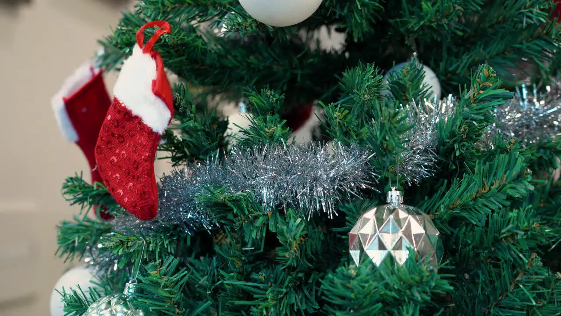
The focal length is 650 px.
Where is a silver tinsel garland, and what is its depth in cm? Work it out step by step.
Pixel: (261, 180)
Endpoints: (115, 218), (369, 164)
Span in pixels = √((369 − 115)² + (218 − 164)²) = 260 px
Real span ≈ 21.4 cm
Depth = focal length × real span ÷ span in pixels = 650 × 21.4 ÷ 260 = 53.5 cm
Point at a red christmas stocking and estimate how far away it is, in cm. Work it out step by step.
Pixel: (136, 127)
Endpoints: (126, 208), (149, 22)
Span in pixels = √((149 − 126)² + (208 − 22)²) = 187 px
Real span ≈ 16.2 cm
Depth = focal length × real span ÷ span in pixels = 650 × 16.2 ÷ 187 = 56.3 cm
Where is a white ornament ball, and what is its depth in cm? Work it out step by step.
Pixel: (427, 81)
Endpoints: (386, 73), (440, 85)
Span in pixels = √((440 − 386)² + (85 − 73)²) = 55 px
Real span ≈ 5.2 cm
Depth = focal length × real span ÷ span in pixels = 650 × 5.2 ÷ 55 = 61.5 cm
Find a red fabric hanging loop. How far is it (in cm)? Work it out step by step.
Pixel: (154, 36)
Endpoints: (138, 45), (167, 22)
Span in pixels = √((167 − 138)² + (45 − 22)²) = 37 px
Real span ≈ 3.2 cm
Depth = focal length × real span ÷ span in pixels = 650 × 3.2 ÷ 37 = 56.2 cm
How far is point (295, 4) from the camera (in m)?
0.517
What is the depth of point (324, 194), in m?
0.530
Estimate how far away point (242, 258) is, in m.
0.537
